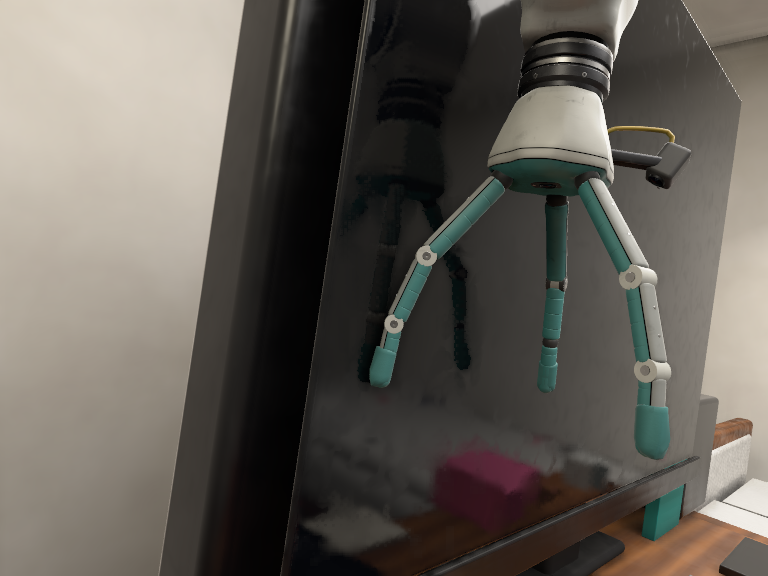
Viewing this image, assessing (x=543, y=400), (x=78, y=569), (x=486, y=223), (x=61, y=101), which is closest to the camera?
(x=486, y=223)

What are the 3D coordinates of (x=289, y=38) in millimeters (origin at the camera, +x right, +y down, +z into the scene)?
(-63, -166, 335)

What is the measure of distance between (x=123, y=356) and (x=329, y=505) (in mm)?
857

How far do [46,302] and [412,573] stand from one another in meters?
0.86

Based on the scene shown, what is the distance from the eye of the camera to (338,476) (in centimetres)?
33.7

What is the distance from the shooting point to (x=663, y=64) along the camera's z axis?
26.13 inches

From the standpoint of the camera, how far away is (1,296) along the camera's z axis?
883 mm

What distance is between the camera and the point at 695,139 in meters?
0.78

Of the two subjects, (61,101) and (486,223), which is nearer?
(486,223)

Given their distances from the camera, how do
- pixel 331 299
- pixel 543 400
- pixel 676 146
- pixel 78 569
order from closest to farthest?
pixel 331 299 < pixel 676 146 < pixel 543 400 < pixel 78 569

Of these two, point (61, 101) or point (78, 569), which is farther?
point (78, 569)

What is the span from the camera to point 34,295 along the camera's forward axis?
91.7 cm

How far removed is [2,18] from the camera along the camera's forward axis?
2.785 feet

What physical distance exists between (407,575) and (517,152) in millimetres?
329

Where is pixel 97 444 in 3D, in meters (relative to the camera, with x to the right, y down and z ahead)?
(-0.577, 0.315, 1.013)

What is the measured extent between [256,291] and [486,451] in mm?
262

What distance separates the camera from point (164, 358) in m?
1.09

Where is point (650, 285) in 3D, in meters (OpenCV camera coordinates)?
(0.145, -0.001, 0.274)

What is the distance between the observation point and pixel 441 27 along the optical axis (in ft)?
1.20

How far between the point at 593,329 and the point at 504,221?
0.756 feet

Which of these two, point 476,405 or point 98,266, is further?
point 98,266

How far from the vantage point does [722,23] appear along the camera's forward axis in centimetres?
235.9

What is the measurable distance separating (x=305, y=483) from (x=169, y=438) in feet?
3.04
